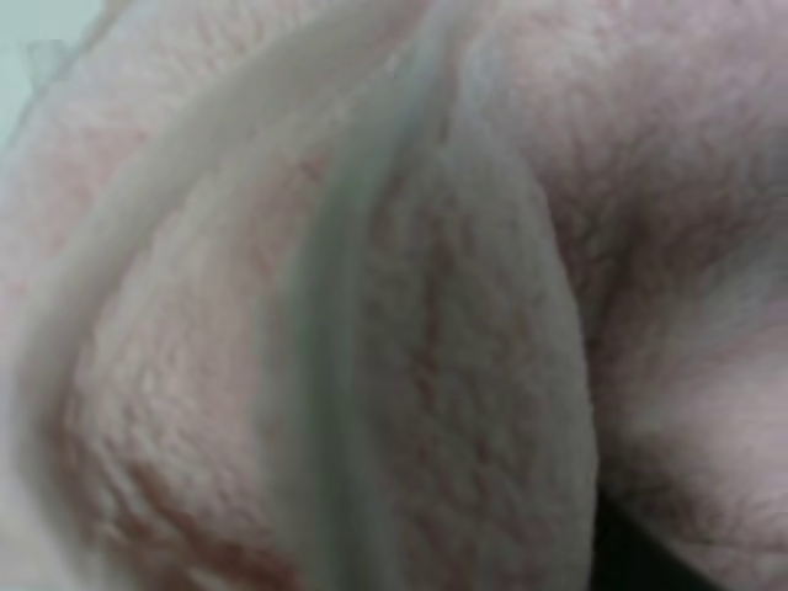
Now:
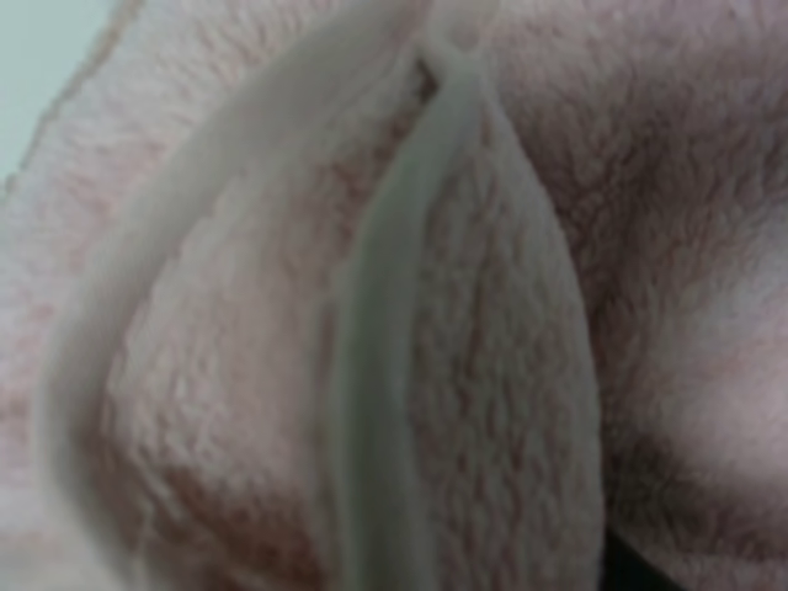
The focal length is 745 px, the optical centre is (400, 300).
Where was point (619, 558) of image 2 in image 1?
on the gripper
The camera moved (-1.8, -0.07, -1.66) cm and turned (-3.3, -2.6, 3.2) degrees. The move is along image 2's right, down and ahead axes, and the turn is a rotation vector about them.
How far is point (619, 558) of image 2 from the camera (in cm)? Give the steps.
In image 1: it moves with the camera, so can't triangulate
Depth by eye: about 8.3 cm
